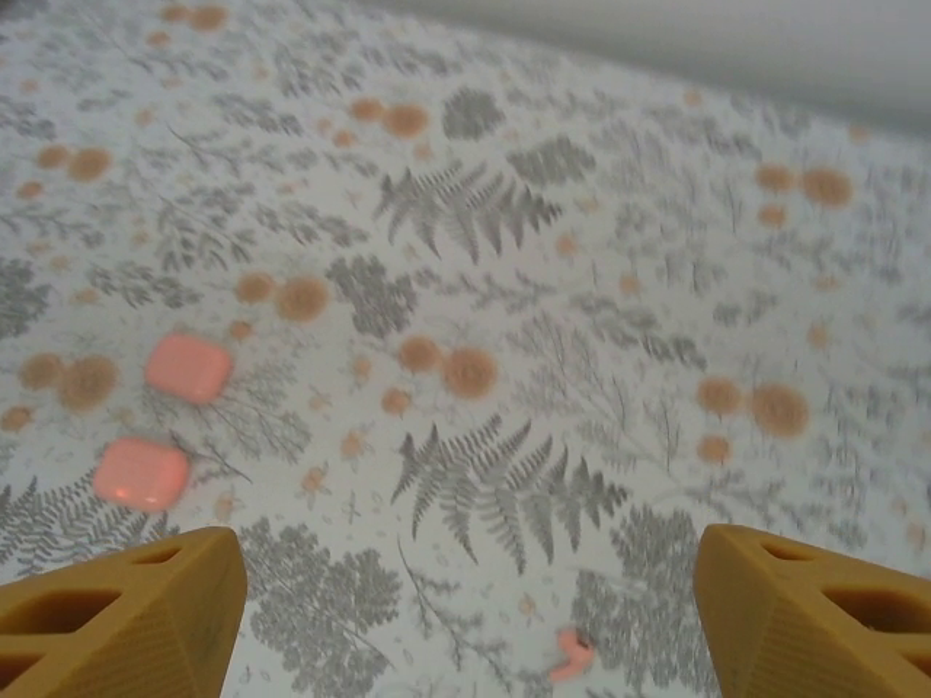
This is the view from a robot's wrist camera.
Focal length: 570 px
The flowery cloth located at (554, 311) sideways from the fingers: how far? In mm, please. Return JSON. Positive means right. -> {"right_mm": 66}
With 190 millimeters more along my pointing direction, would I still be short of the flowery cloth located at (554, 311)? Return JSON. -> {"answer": true}
